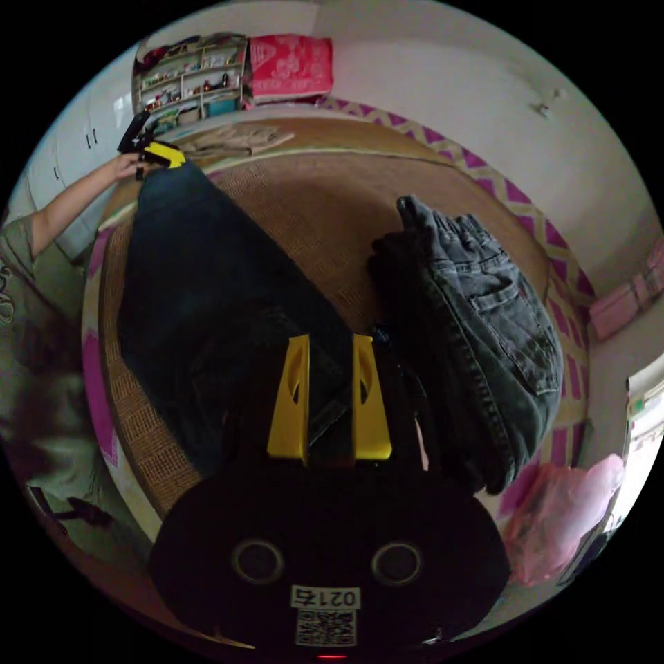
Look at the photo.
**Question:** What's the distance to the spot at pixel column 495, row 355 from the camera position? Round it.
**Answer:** The spot at pixel column 495, row 355 lies at roughly 21 cm from the camera.

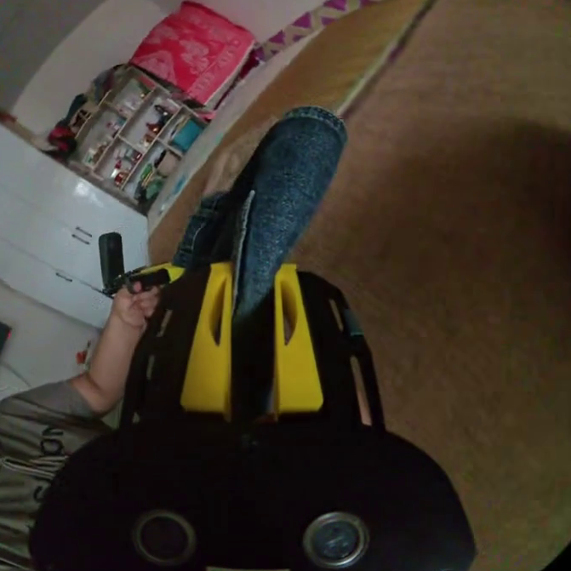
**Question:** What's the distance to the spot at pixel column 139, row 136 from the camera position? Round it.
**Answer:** The spot at pixel column 139, row 136 lies at roughly 237 cm from the camera.

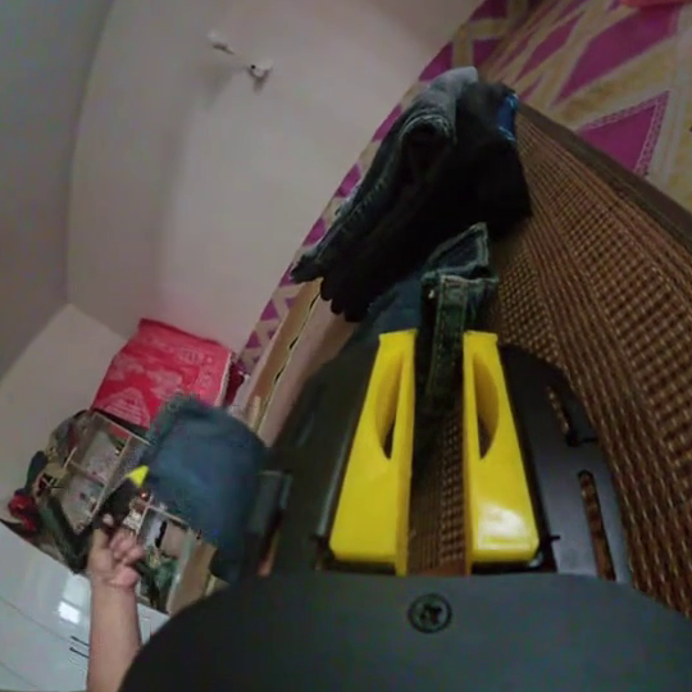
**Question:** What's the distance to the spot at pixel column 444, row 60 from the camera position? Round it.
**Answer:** The spot at pixel column 444, row 60 lies at roughly 167 cm from the camera.

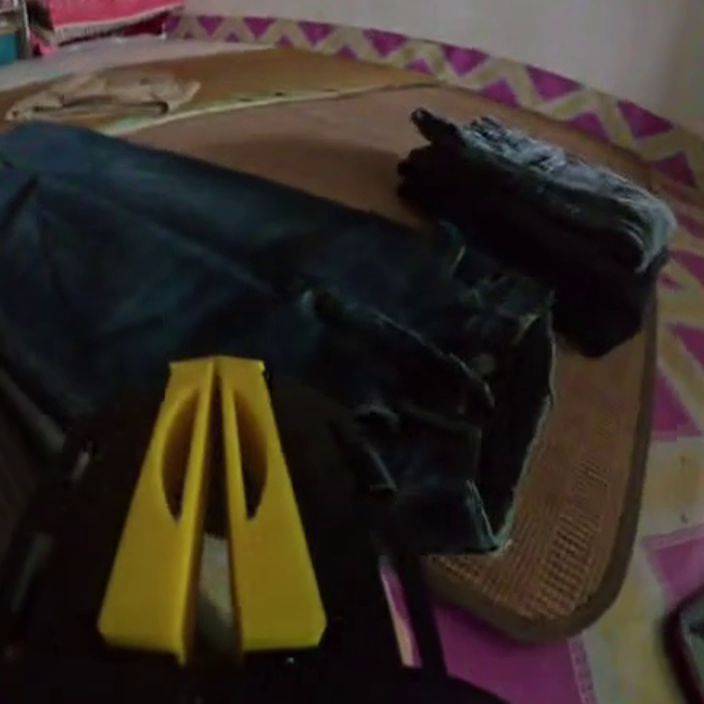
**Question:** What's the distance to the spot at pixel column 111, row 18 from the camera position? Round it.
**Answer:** The spot at pixel column 111, row 18 lies at roughly 251 cm from the camera.

